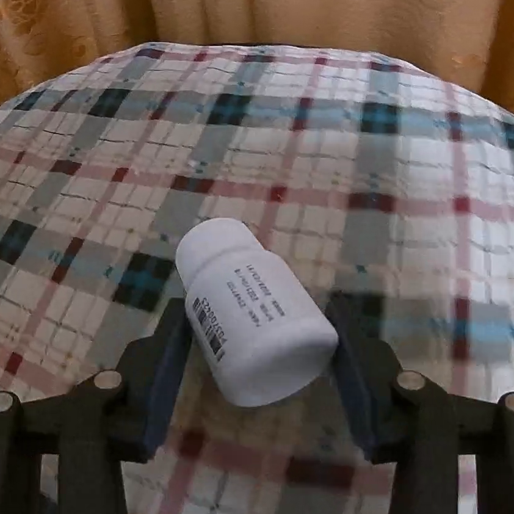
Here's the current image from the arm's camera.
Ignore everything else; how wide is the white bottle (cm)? 3.3
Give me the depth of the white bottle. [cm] 8.6
